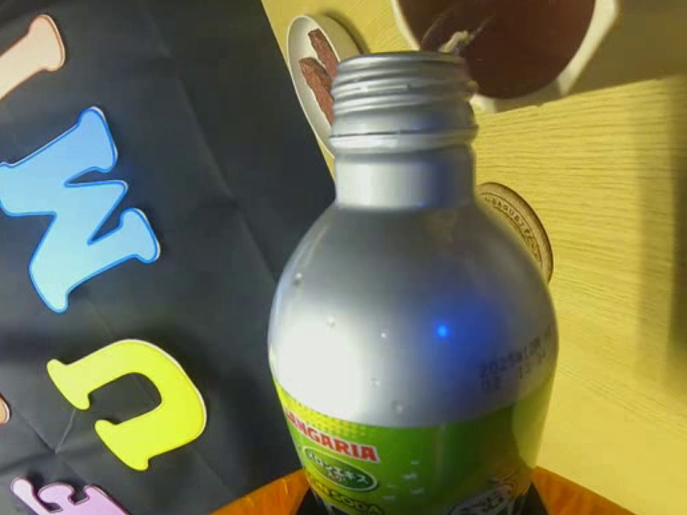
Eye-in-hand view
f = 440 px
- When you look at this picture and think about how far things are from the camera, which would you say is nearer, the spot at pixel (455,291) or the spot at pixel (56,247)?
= spot at pixel (455,291)
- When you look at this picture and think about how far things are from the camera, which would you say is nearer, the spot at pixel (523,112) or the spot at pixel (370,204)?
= spot at pixel (370,204)
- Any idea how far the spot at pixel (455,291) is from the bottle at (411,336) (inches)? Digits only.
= 0.5
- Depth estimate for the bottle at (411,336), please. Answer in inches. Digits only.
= 2.8
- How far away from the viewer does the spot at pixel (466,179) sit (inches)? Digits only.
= 3.3
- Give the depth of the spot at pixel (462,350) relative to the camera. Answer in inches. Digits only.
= 2.8
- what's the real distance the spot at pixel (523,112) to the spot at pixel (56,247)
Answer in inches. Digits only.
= 31.6
